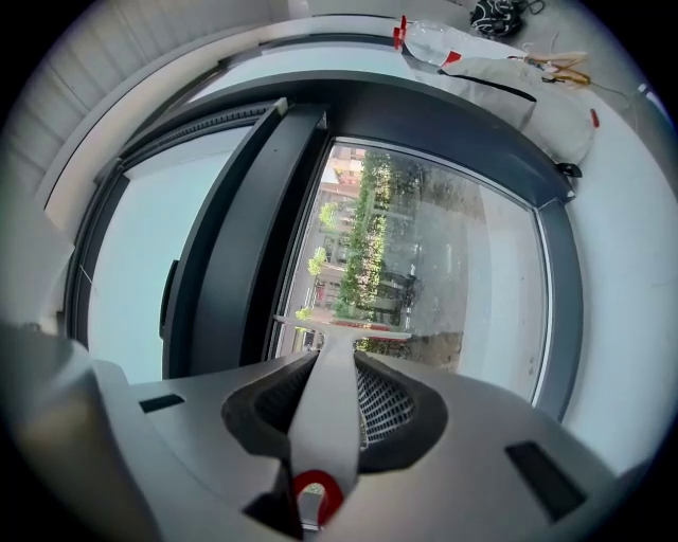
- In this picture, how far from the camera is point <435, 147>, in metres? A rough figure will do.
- 0.24 metres
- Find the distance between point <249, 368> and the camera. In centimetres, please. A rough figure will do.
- 7 centimetres
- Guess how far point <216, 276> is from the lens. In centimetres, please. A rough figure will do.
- 14 centimetres
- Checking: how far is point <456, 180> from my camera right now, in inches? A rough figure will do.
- 11 inches
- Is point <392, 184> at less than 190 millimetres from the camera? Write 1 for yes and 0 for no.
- 0
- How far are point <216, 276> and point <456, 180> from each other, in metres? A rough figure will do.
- 0.48 metres
